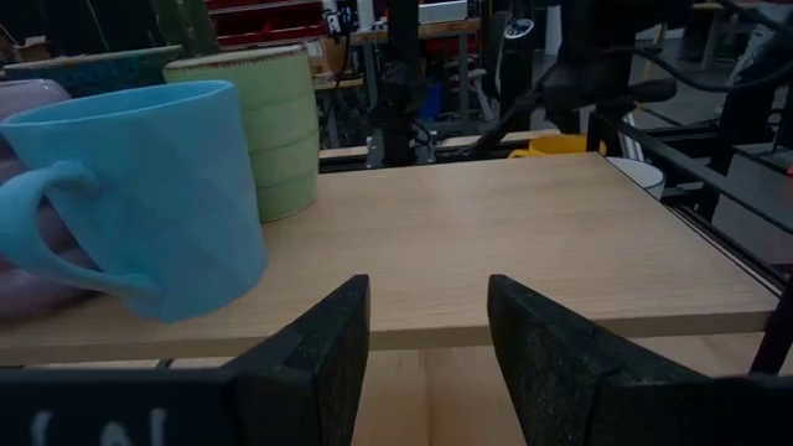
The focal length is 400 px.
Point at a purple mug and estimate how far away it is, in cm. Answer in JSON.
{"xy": [31, 292], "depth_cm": 18.9}
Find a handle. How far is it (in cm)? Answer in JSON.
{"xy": [67, 175], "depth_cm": 14.0}
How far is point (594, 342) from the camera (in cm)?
6.8
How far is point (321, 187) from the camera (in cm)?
32.3
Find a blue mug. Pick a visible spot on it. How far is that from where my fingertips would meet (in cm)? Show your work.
Where the fingertips would meet: at (436, 297), depth ≈ 11.0 cm
Blue mug: at (133, 154), depth ≈ 14.7 cm
Forward = object depth - fingertip depth = 14.7 - 11.0 = 3.7 cm
Right of the fingertips ≈ -10.9 cm
Down from the fingertips ≈ -4.6 cm
Total distance = √(forward² + right² + down²) = √(3.7² + (-10.9)² + (-4.6)²) = 12.4 cm
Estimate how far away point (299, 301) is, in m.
0.195
